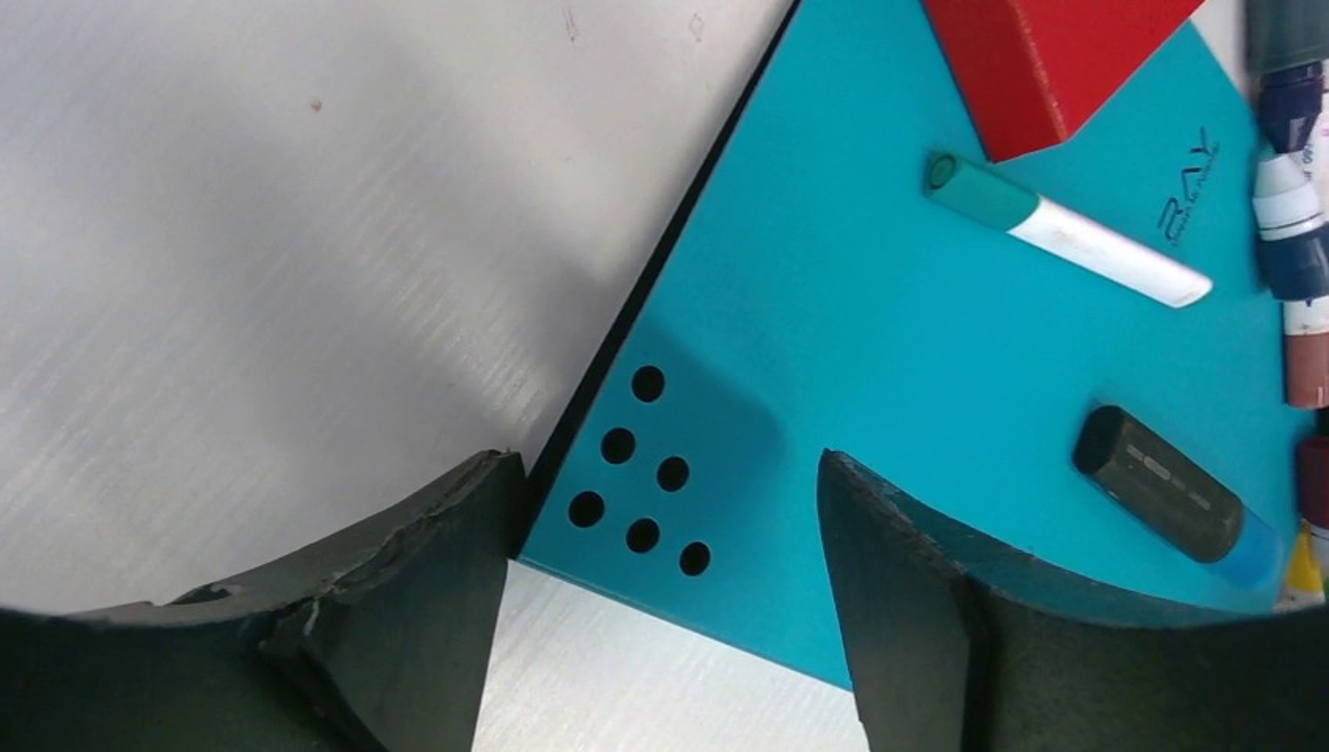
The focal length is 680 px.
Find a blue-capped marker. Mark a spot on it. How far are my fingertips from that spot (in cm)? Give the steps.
Where the fingertips would meet: pixel (667, 466), depth ≈ 14.9 cm
Blue-capped marker: pixel (1293, 231), depth ≈ 22.9 cm
Forward = object depth - fingertip depth = 22.9 - 14.9 = 8.0 cm
Right of the fingertips ≈ 21.3 cm
Down from the fingertips ≈ -7.0 cm
Total distance = √(forward² + right² + down²) = √(8.0² + 21.3² + (-7.0)²) = 23.8 cm
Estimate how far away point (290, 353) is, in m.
0.137
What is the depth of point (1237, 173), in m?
0.232
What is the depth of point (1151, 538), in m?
0.229
